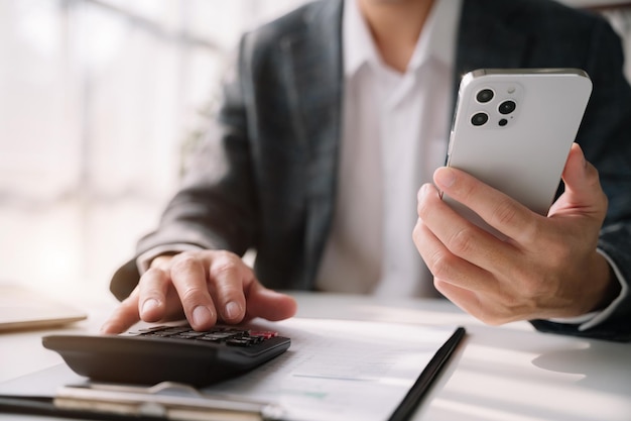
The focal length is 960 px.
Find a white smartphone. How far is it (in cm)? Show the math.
Pixel: (517, 131)
Opposite edges: (467, 216), (553, 69)
Size in the image = √((553 − 467)² + (216 − 69)²) = 170 px
Real size ≈ 10.0 cm
Depth = focal length × real size / size in the image = 960 × 10.0 / 170 = 56.5 cm
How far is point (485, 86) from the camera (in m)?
0.546
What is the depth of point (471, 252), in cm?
56.5
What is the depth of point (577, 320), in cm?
64.4
